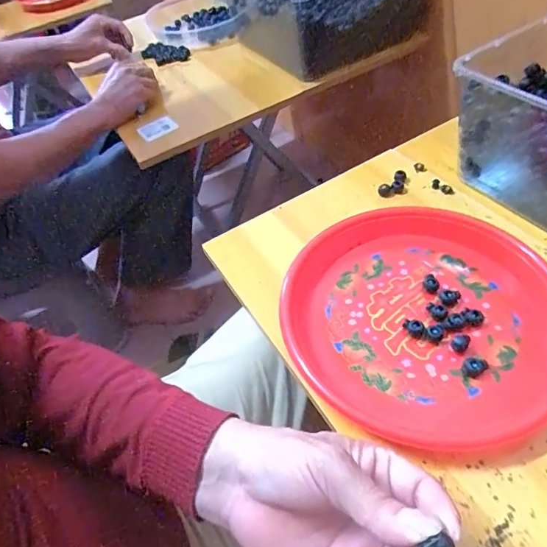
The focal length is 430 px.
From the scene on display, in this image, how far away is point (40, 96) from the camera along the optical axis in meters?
0.926

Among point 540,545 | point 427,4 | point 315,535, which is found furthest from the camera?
point 427,4

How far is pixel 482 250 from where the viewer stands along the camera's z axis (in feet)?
1.471

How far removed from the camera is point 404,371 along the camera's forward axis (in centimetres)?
38.6

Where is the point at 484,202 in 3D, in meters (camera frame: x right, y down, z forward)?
(0.254, -0.087, 0.520)

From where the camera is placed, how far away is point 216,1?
966mm

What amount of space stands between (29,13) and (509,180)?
1.307m

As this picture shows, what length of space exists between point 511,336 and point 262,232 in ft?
0.946

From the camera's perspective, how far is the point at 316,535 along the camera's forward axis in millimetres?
252

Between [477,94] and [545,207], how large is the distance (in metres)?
0.142

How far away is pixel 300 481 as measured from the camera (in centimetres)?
23.6

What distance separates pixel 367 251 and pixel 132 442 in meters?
0.303

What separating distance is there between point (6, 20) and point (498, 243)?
56.13 inches

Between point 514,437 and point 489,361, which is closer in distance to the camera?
point 514,437

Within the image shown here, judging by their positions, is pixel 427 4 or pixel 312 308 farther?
pixel 427 4

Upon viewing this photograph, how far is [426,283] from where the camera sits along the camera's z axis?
43.5cm

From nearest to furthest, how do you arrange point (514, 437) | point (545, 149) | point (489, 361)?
point (514, 437)
point (489, 361)
point (545, 149)

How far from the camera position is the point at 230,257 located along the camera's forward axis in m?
0.521

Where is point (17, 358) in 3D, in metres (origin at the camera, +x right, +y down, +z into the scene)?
(-0.193, 0.064, 0.323)

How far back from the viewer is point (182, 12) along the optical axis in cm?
99.7

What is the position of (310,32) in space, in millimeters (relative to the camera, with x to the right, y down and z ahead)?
(63, -413, 721)

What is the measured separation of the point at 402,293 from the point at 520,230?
16.7cm

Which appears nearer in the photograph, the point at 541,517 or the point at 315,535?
the point at 315,535
